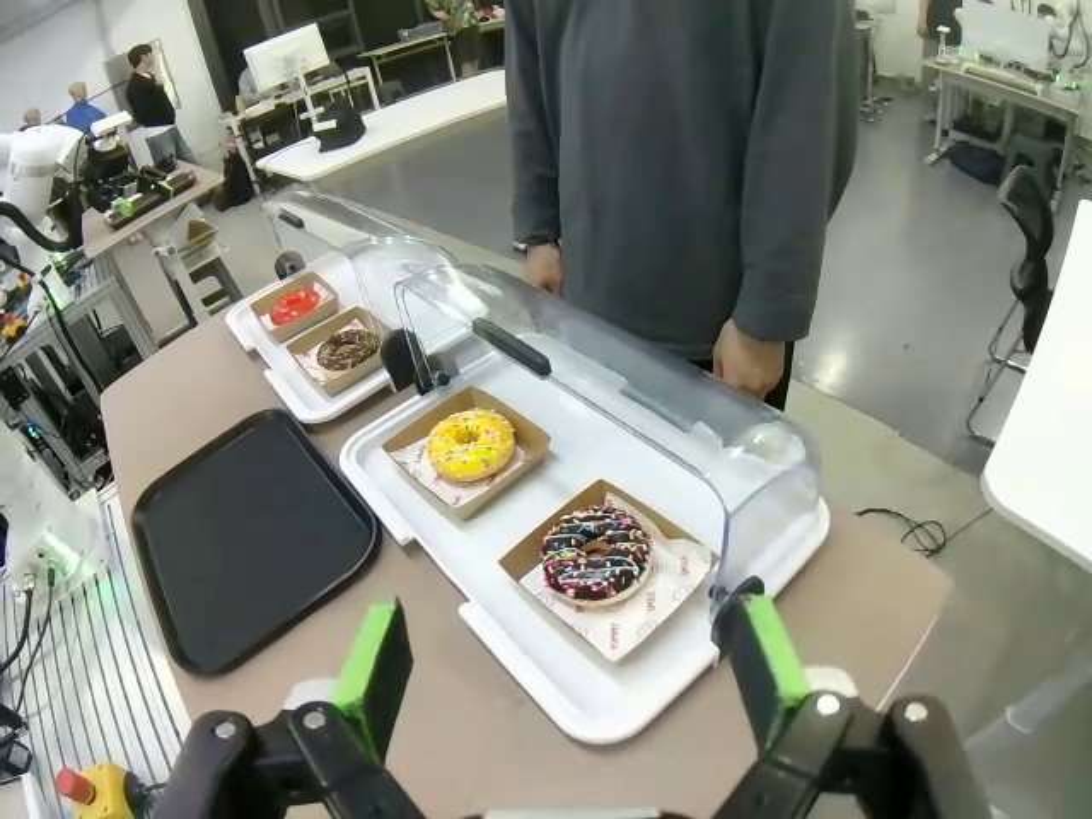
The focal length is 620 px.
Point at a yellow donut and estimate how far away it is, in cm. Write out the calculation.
Position in the image: (471, 444)
Endpoints: (429, 456), (513, 435)
Apparent size = sqrt((513 - 429)^2 + (456 - 435)^2) = 87 px
True size ≈ 8.9 cm
Depth = focal length * true size / apparent size = 620 * 8.9 / 87 = 63.4 cm
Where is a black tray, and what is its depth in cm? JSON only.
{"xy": [251, 533], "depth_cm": 63.3}
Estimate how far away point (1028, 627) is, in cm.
112.9
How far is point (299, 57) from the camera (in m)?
3.103
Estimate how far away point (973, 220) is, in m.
2.594
